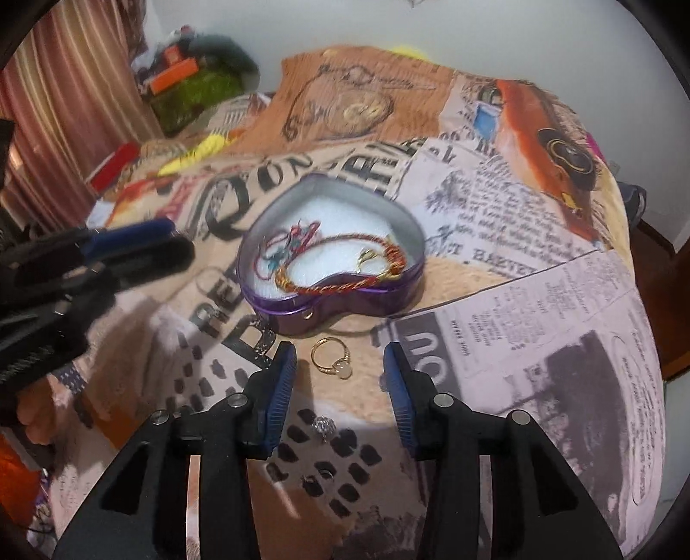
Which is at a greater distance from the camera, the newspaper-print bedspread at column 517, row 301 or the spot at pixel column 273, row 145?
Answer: The spot at pixel column 273, row 145
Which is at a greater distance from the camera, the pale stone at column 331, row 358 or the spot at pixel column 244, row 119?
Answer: The spot at pixel column 244, row 119
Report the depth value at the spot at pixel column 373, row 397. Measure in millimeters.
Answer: 118 millimeters
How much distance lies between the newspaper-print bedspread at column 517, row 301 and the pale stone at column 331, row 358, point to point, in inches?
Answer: 4.5 inches
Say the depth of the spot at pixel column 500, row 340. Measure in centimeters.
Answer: 12.2 centimeters
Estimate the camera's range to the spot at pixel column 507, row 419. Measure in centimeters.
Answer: 6.3 centimeters
